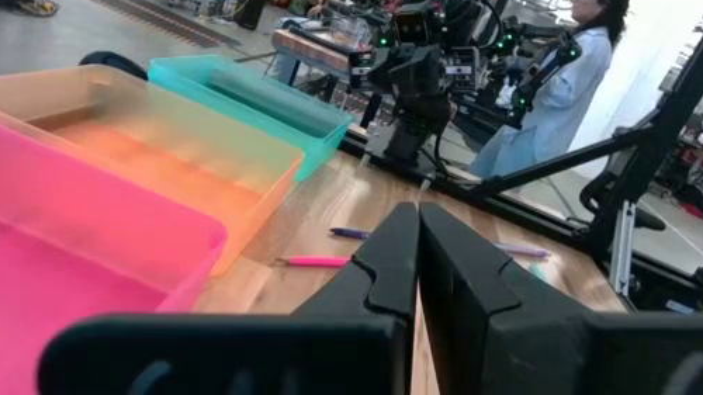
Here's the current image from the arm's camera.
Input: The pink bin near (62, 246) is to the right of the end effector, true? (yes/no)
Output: no
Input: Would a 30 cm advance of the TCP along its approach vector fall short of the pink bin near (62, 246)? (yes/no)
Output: no
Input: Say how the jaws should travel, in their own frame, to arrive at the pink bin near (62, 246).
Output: left: 24.5 cm, down: 12.6 cm, forward: 18.8 cm
